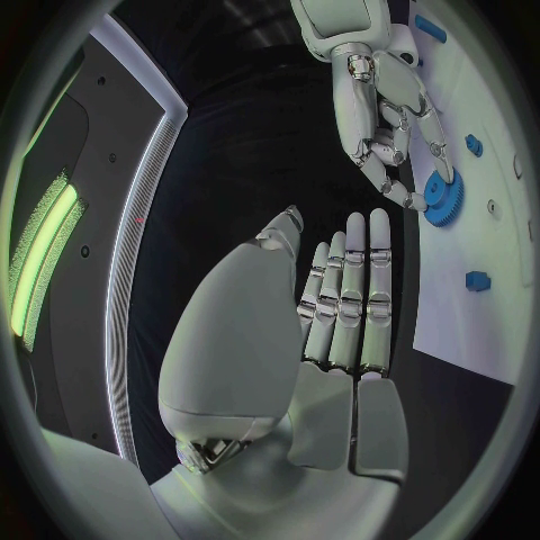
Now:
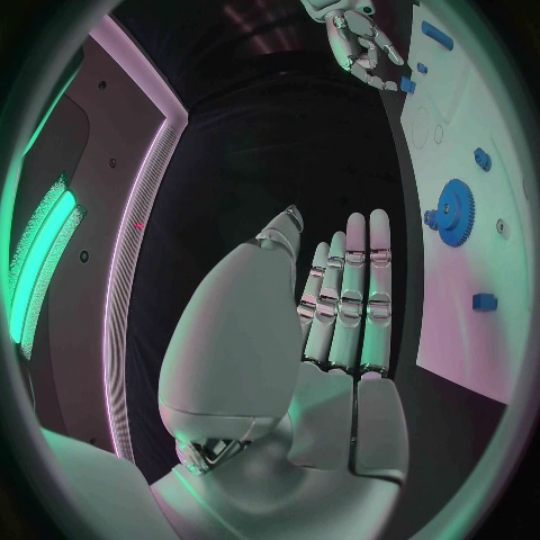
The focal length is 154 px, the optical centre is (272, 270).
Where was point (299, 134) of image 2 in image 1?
[299, 128]
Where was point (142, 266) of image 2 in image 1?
[143, 260]
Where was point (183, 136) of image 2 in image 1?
[183, 130]
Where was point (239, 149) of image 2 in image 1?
[239, 142]
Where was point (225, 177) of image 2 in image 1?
[225, 170]
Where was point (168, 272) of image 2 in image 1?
[169, 266]
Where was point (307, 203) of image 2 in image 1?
[307, 195]
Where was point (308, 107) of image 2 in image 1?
[308, 101]
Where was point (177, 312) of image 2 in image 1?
[178, 304]
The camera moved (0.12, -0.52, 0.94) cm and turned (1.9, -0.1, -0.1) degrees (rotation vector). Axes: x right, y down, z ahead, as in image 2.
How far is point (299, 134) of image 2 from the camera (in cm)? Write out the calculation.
Same point in image 1: (299, 128)
Lens distortion: too large to triangulate
Estimated depth ≈ 62.7 cm
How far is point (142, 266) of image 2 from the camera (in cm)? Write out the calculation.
Same point in image 1: (143, 260)
Lens distortion: too large to triangulate
Estimated depth ≈ 83.5 cm
